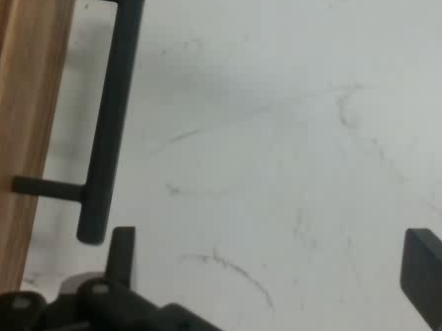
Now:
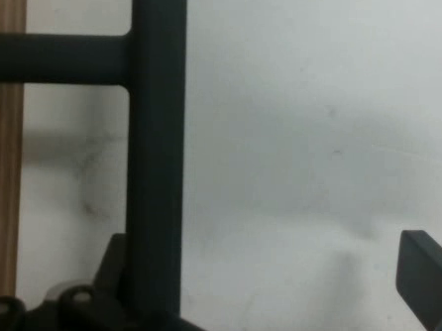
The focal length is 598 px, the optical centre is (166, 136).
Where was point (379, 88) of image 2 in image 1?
out of view
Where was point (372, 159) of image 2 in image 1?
out of view
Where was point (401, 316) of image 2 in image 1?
out of view
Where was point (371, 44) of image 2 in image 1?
out of view
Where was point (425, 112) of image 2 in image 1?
out of view
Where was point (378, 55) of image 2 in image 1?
out of view
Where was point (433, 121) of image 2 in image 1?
out of view
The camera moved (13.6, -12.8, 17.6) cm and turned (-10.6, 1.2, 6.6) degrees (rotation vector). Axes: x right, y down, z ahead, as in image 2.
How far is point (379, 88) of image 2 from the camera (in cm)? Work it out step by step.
Same point in image 1: out of view, so can't triangulate
Depth ≈ 23.1 cm
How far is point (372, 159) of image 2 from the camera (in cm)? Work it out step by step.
Same point in image 1: out of view, so can't triangulate
Depth ≈ 23.0 cm
